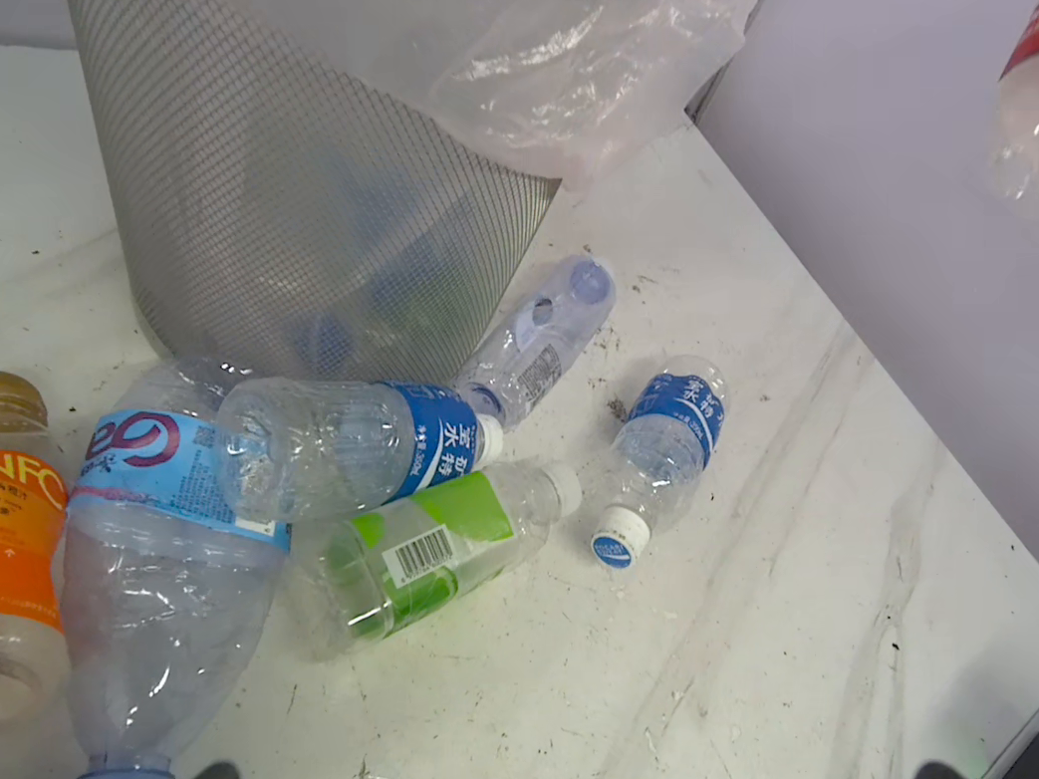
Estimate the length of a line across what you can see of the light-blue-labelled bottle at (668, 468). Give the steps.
Actual size ≈ 6.1 cm
Opposite edges: (613, 442), (698, 483)
Size in pixels = √((698 − 613)² + (483 − 442)²) = 94 px
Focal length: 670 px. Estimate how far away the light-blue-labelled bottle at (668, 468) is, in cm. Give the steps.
Distance = focal length × actual size ÷ size in pixels = 670 × 6.1 ÷ 94 = 43.5 cm
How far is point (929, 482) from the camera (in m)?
0.623
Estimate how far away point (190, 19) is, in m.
0.217
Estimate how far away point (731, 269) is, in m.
0.691
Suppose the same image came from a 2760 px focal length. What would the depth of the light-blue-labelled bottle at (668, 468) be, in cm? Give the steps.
Distance = focal length × actual size ÷ size in pixels = 2760 × 6.1 ÷ 94 = 179.1 cm
